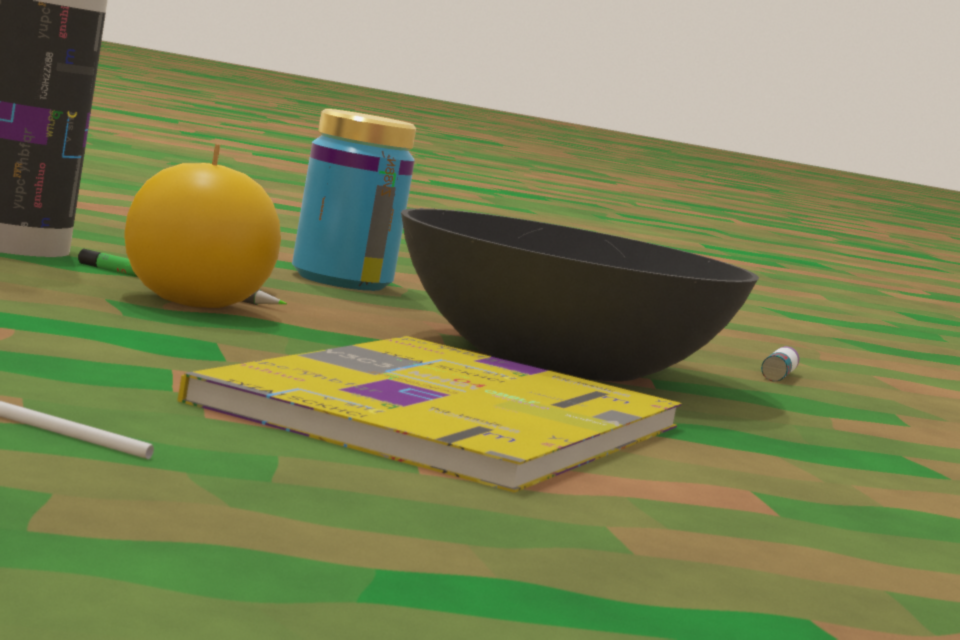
- Camera-to-book @ (436, 408) range?
- The depth is 70.6 cm.
- Determine the distance from the jar @ (354, 201) to the bowl @ (570, 294).
- Looks like 24.0 cm.
- Of the jar @ (354, 201) and the bowl @ (570, 294), which sits deeper in the scene?
- the jar
- Which is farther away in this picture, the surface at (390, 109) or the battery @ (780, 364)?
- The surface at (390, 109) is farther.
- If I'm looking through this camera, how far away is the surface at (721, 311)?
- Approximately 89.1 cm.
- Range to the surface at (29, 353)?
- 72.5 cm.
